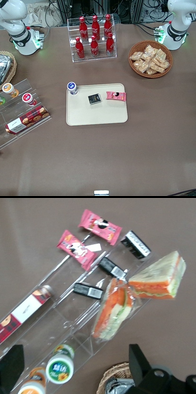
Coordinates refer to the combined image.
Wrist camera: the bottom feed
The forward offset of the sandwich at [113, 308] from the gripper's fingertips along the gripper's axis is 0.20 metres.
To grasp the sandwich at [113, 308], the jaws have to slide right.
